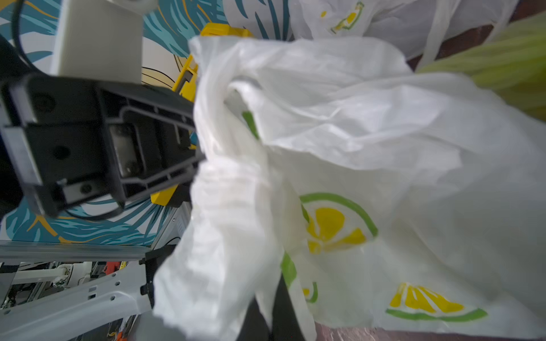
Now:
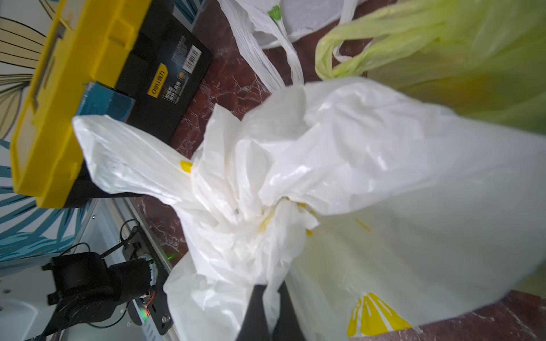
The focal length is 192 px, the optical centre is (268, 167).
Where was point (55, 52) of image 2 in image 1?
[182, 90]
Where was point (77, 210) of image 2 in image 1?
[163, 211]
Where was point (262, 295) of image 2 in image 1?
moved
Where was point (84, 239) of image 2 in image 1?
[162, 239]
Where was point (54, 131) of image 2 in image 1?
hidden
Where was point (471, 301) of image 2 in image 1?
out of view
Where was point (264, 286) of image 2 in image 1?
moved
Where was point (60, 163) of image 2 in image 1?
hidden
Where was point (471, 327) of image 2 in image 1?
out of view
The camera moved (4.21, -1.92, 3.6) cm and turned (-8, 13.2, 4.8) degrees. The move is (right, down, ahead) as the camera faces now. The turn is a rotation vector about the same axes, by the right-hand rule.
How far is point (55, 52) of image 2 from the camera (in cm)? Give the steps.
Match in image 1: (182, 90)
Lens distortion: small, but non-square pixels can throw off triangulation
Depth by eye ≈ 28.4 cm
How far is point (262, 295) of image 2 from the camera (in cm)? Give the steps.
Match in image 1: it moved, so can't triangulate
Depth by eye ≈ 7.3 cm
